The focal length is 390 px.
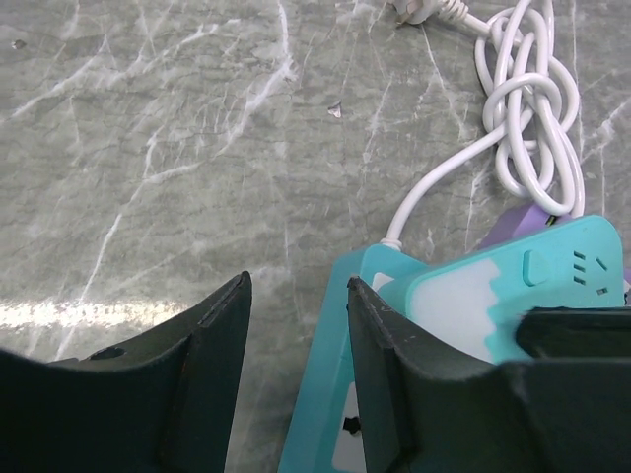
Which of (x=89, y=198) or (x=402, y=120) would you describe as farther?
(x=402, y=120)

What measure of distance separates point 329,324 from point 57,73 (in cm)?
19.6

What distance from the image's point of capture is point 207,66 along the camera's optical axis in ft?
0.76

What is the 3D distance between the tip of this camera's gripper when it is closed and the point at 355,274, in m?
0.04

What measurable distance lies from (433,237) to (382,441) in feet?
0.57

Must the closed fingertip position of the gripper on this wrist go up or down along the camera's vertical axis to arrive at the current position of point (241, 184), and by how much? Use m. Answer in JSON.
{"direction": "up", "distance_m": 0.048}

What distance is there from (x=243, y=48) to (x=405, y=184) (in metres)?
0.13

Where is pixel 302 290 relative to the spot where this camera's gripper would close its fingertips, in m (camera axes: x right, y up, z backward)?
(0.000, -0.009, -0.056)

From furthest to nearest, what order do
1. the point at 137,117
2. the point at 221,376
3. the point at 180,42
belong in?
the point at 180,42, the point at 137,117, the point at 221,376

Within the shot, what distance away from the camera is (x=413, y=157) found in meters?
0.25

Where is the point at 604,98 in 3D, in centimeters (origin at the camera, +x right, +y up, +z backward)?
(24.4, 11.8, -32.0)

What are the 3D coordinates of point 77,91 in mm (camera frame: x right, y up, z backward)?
(-127, 80, -205)

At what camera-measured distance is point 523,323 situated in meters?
0.14

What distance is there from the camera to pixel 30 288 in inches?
6.80

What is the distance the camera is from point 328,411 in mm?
153

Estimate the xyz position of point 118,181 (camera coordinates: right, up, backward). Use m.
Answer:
(-0.100, 0.029, -0.197)

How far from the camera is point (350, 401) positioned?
6.15 inches

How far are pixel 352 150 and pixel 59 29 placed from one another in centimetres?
17.9

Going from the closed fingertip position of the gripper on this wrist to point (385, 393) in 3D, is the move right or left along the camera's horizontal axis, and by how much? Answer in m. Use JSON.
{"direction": "right", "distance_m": 0.019}

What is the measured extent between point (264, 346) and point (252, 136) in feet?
0.39

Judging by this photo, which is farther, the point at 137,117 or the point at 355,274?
the point at 137,117

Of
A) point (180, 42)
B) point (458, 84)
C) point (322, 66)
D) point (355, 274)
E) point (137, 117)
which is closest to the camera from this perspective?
point (355, 274)

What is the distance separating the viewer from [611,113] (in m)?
0.32

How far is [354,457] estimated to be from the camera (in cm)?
15.0

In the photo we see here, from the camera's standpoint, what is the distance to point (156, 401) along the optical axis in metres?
0.06

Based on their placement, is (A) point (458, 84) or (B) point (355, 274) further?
(A) point (458, 84)

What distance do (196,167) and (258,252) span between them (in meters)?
0.06
